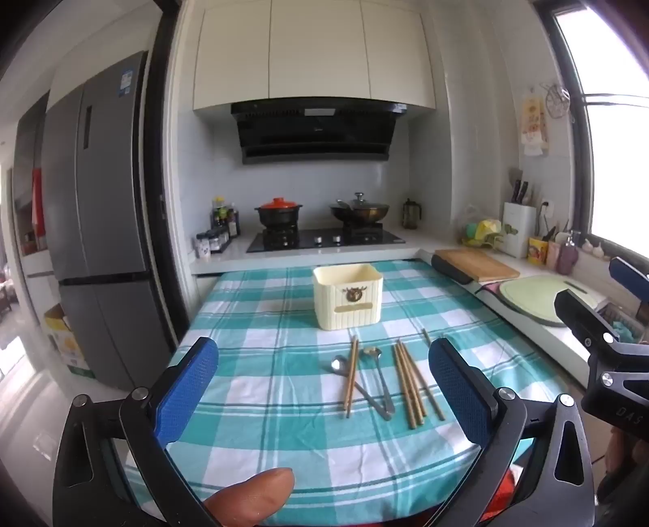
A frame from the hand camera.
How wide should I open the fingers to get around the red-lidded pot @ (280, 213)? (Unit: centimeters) 19.9 cm
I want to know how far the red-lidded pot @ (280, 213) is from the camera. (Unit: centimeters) 119.4 cm
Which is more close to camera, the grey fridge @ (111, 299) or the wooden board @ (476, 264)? the wooden board
